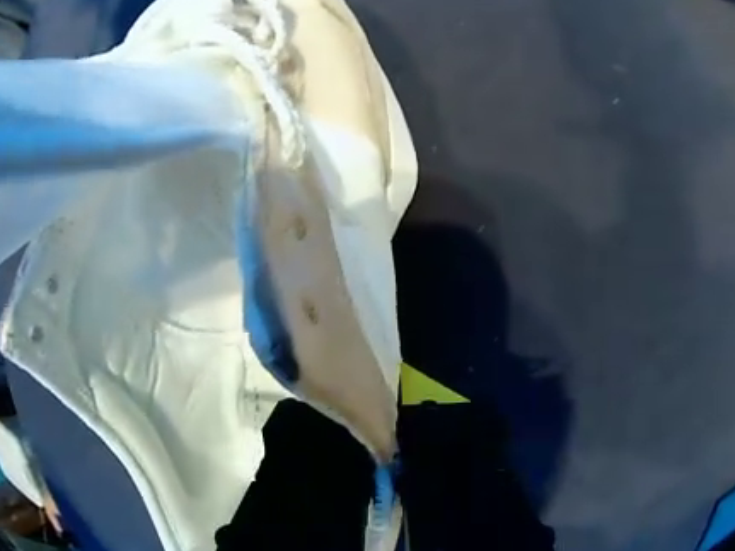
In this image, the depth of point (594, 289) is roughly 5.7 in.
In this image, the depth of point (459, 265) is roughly 6.1 in.
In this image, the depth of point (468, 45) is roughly 5.8 in.
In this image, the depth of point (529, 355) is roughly 6.0 in.
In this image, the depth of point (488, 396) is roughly 6.1 in.
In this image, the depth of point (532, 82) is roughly 5.6 in.
